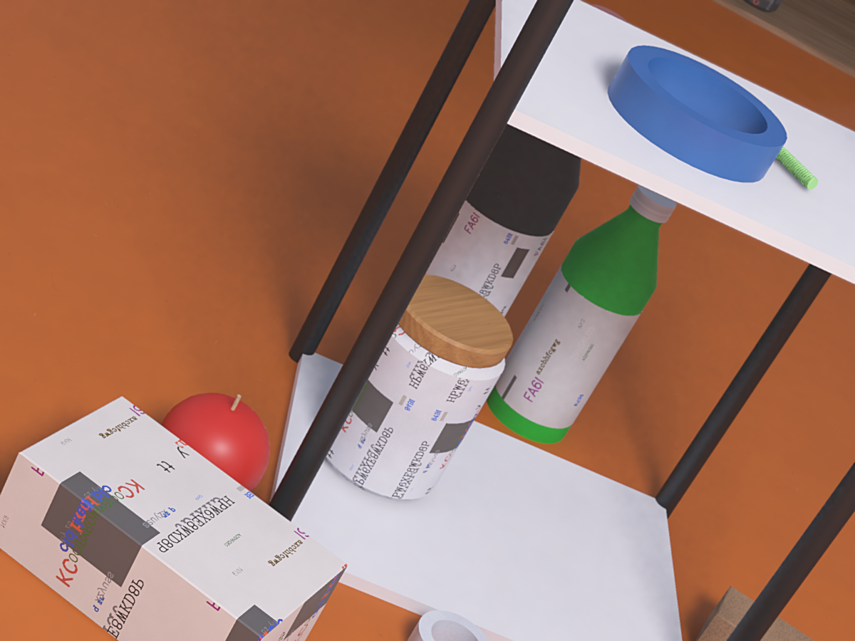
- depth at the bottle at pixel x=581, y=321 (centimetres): 128.7
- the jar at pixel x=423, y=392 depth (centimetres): 112.6
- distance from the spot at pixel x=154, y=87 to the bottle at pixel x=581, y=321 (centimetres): 45.7
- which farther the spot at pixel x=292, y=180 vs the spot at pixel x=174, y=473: spot at pixel x=292, y=180
